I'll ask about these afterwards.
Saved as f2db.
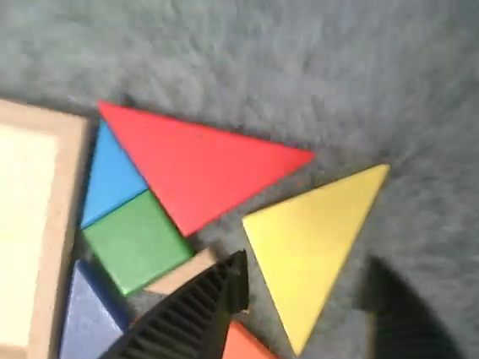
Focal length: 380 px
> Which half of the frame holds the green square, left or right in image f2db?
left
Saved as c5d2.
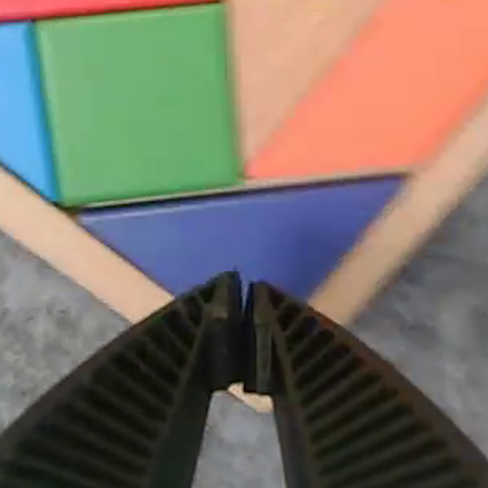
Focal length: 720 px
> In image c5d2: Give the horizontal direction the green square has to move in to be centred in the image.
right
